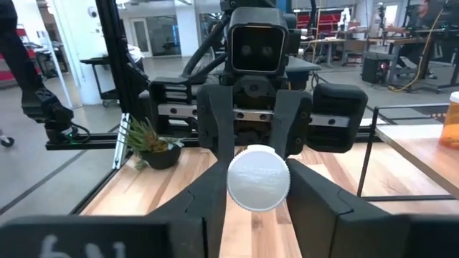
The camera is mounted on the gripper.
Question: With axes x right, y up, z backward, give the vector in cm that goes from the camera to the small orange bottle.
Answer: (27.5, -1.3, -29.8)

